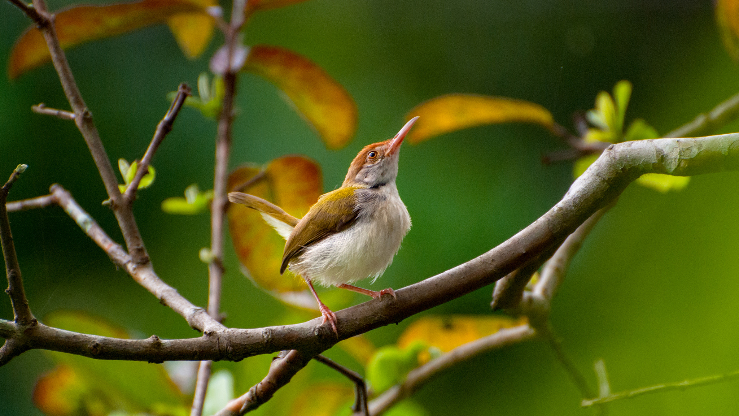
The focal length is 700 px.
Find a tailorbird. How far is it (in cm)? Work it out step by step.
Location: (345, 225)
Edges: (299, 274), (416, 117)
Size in the image = sqrt((416 - 299)^2 + (274 - 117)^2) = 196 px
Physical size ≈ 8.4 cm
Depth = focal length * physical size / size in the image = 700 * 8.4 / 196 = 30.0 cm
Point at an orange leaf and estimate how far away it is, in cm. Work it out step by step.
Location: (262, 236)
Edges: (269, 292), (276, 159)
Size in the image = sqrt((276 - 269)^2 + (292 - 159)^2) = 133 px
Physical size ≈ 6.4 cm
Depth = focal length * physical size / size in the image = 700 * 6.4 / 133 = 33.7 cm
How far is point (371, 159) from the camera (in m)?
0.34
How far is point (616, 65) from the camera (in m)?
0.41
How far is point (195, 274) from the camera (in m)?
0.45
